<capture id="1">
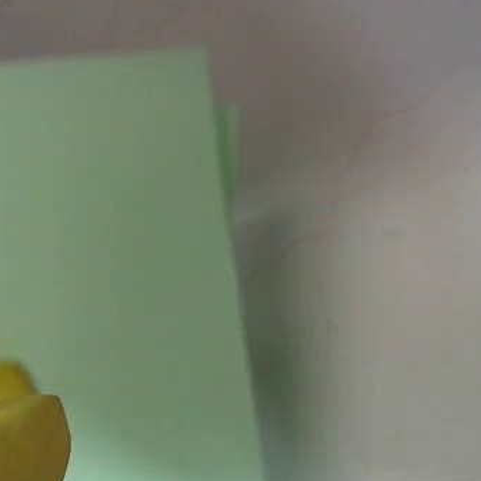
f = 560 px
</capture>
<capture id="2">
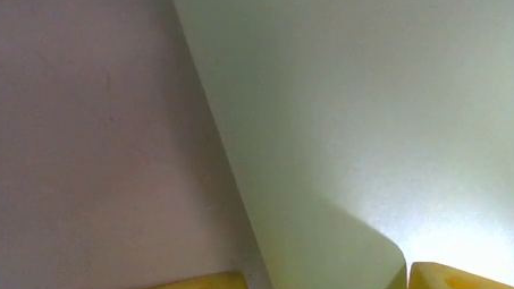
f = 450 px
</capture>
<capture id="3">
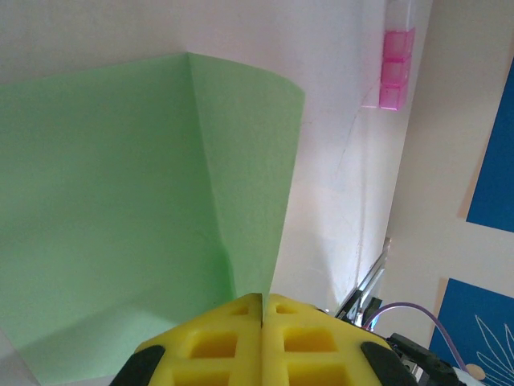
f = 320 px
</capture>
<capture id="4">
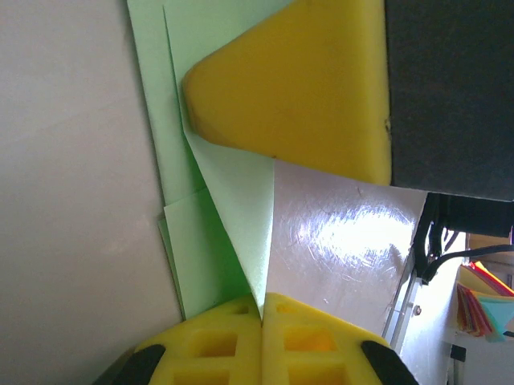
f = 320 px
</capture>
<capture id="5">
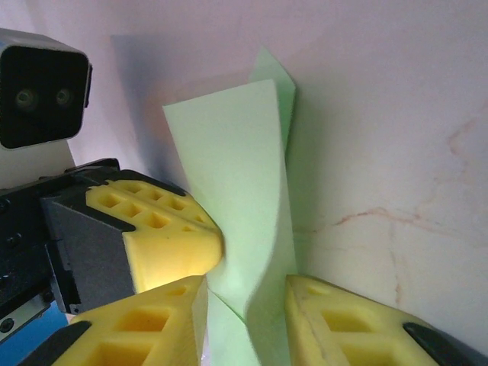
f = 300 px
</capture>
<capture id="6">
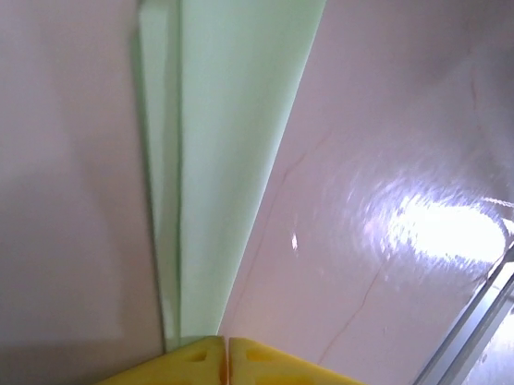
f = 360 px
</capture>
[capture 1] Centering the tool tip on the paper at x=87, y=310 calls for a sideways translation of 68 millimetres to the left.
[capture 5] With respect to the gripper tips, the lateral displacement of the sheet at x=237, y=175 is 3 millimetres to the left.
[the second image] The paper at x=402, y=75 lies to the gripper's right.
